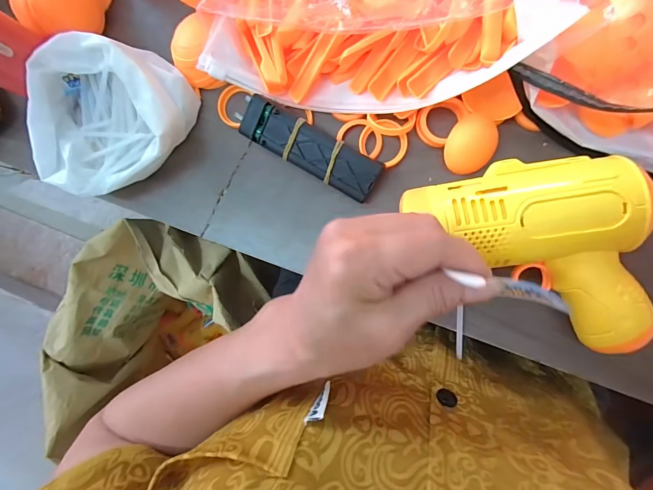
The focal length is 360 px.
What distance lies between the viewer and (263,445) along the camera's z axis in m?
0.169

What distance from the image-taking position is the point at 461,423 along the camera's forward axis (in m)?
0.201

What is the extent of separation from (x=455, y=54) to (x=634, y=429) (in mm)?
604

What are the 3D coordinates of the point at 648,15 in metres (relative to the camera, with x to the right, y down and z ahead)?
(0.166, -0.118, 0.185)

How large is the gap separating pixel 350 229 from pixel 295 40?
177mm

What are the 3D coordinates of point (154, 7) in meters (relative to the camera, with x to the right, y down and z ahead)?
(-0.160, -0.222, 0.334)

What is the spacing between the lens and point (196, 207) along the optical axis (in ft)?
0.971

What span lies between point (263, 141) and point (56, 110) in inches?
6.48

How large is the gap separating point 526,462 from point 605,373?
0.115 meters

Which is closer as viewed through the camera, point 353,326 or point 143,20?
point 353,326

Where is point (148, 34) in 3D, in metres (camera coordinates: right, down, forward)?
(-0.158, -0.187, 0.319)

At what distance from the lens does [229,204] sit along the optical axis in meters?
0.292

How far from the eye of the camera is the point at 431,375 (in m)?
0.247

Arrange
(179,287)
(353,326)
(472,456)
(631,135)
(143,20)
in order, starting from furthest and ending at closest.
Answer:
1. (179,287)
2. (143,20)
3. (631,135)
4. (472,456)
5. (353,326)

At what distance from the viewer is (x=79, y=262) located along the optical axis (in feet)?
1.712

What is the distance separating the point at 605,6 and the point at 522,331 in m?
0.202

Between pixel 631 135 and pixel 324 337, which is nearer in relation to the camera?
pixel 324 337

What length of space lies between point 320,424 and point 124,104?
26.8 centimetres

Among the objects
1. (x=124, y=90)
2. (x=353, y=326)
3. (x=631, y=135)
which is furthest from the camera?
(x=124, y=90)

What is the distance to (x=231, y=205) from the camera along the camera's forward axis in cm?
29.2

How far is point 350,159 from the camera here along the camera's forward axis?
0.836 feet

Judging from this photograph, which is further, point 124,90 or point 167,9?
point 167,9

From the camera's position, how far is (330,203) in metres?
0.277
